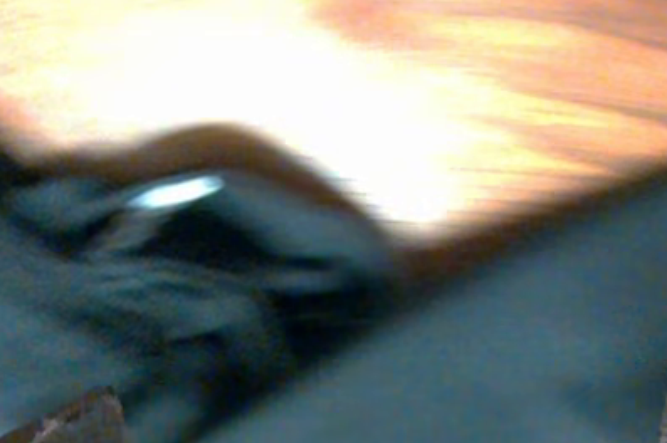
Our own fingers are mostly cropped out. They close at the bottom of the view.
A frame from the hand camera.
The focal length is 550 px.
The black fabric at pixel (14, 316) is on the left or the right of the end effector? left
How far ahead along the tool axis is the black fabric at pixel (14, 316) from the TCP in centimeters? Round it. approx. 11 cm
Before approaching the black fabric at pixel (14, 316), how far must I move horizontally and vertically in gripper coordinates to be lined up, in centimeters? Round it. left by 15 cm / down by 5 cm
